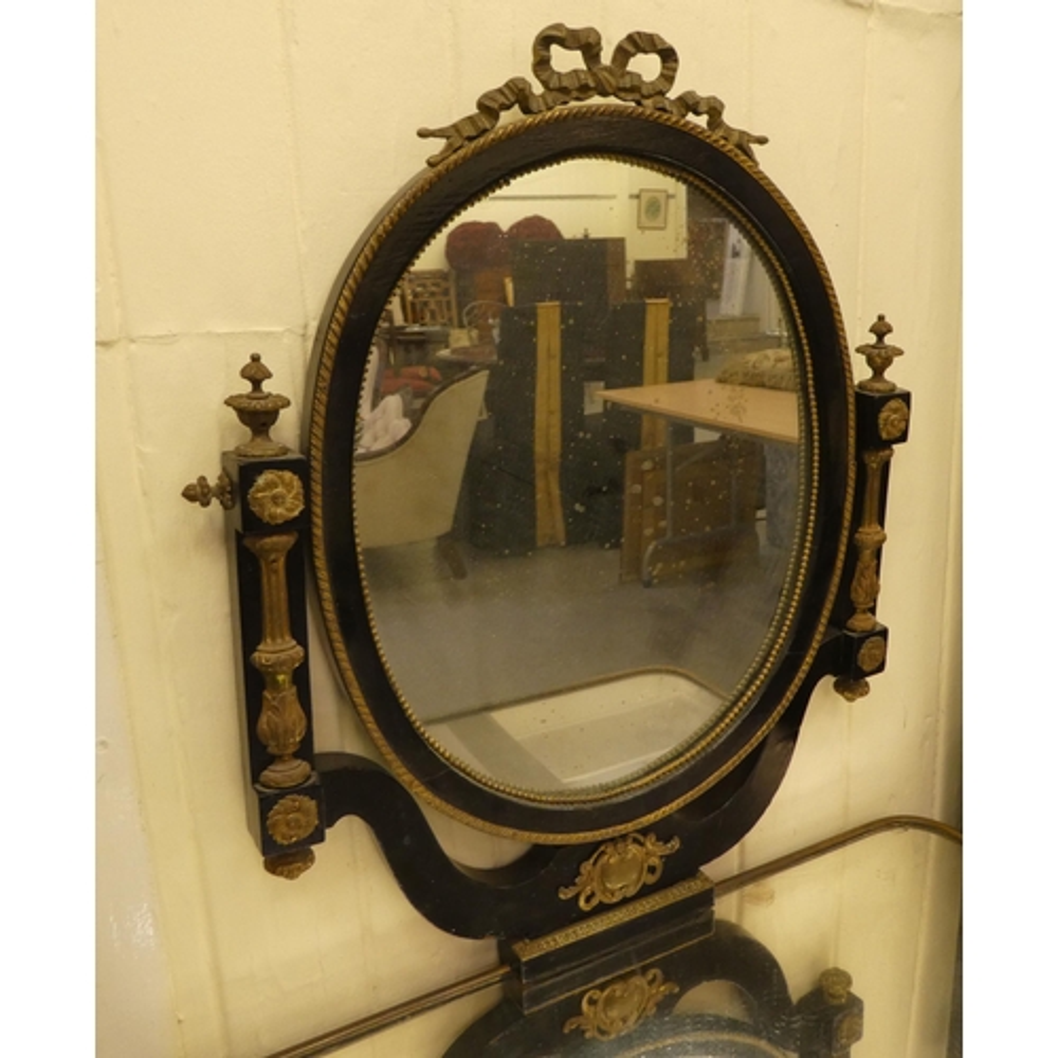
<question>What's your best estimate of how long the mirror glass is?
A) 47 cm B) 210 cm C) 444 cm D) 100 cm</question>
<answer>A)</answer>
<question>To pick up the mirror glass, how wide is it across?
A) 21 cm B) 33 cm C) 14 cm D) 51 cm</question>
<answer>B)</answer>
<question>distance from camera to the mirror glass?
A) 77 cm B) 122 cm C) 48 cm</question>
<answer>B)</answer>
